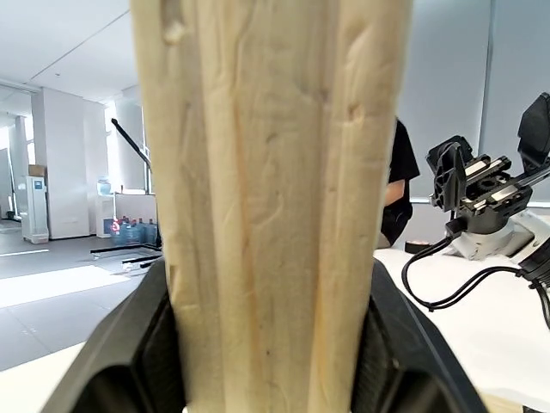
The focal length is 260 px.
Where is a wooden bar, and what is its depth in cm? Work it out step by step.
Position in the image: (264, 288)
Opposite edges: (158, 206), (381, 206)
Apparent size = 381 - 158 = 223 px
True size: about 4.9 cm
Depth = focal length * true size / apparent size = 260 * 4.9 / 223 = 5.7 cm
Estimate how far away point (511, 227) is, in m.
0.312
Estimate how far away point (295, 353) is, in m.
0.064
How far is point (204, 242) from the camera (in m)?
0.058
